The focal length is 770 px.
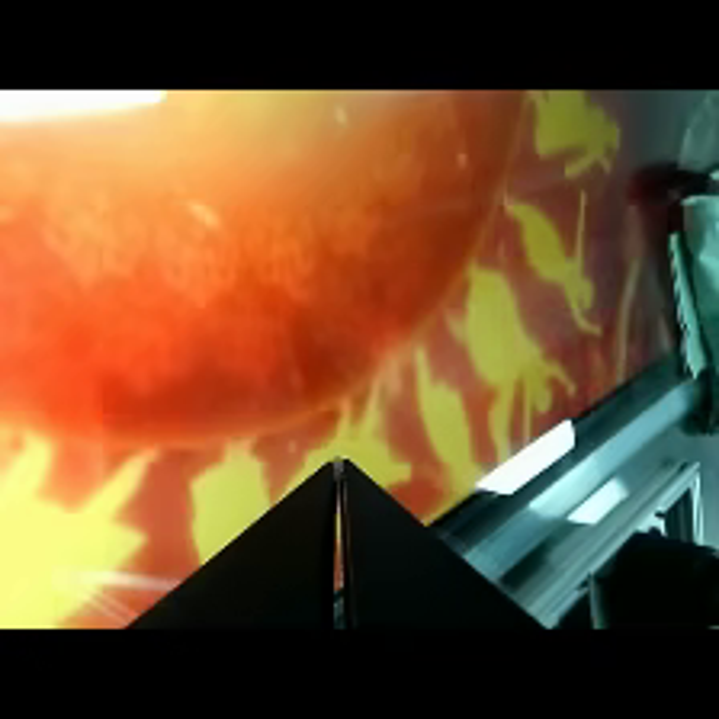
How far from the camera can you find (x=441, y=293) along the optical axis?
0.551m

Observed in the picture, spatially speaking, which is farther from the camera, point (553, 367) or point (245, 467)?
point (553, 367)

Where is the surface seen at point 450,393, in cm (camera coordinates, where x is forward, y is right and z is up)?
(57.5, 8.6, -1.6)

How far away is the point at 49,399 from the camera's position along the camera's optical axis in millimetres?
361

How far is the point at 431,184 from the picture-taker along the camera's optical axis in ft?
1.731

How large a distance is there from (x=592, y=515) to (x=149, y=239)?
535 mm

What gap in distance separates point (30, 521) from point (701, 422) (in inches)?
30.87

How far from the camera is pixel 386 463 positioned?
1.752 feet

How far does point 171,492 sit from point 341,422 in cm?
12.9

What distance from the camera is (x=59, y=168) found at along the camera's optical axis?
13.84 inches

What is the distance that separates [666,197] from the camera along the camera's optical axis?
777mm

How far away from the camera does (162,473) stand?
40.7 cm

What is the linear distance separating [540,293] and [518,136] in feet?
0.428

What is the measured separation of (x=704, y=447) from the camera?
2.994 feet

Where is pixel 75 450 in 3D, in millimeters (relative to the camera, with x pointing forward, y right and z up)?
(372, -125, -38)

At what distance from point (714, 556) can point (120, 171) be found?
0.619 m

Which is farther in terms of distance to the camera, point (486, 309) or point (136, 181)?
point (486, 309)

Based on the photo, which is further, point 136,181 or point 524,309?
point 524,309

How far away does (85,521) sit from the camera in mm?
381

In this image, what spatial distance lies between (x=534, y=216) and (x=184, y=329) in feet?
1.108

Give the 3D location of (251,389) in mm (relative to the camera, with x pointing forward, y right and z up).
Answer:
(442, -47, -10)
